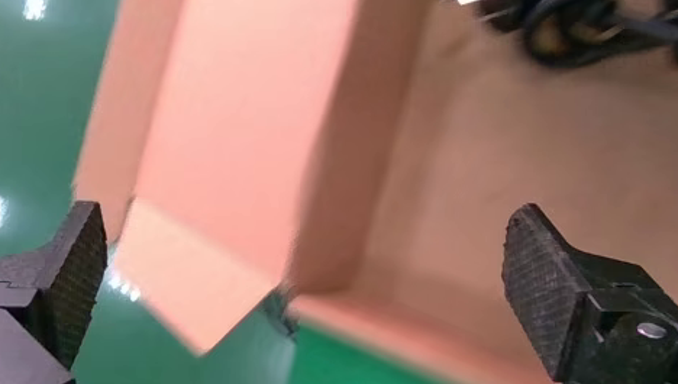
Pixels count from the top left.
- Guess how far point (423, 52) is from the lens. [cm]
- ~30.7 centimetres
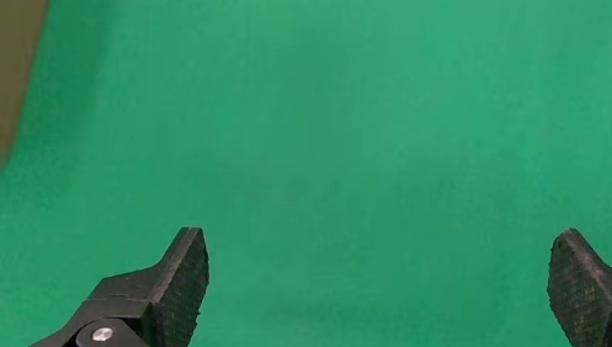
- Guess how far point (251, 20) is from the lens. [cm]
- ~31.4 centimetres
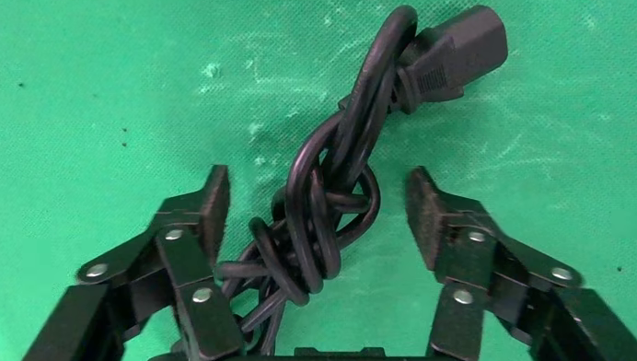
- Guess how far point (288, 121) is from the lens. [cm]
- ~14.4 centimetres
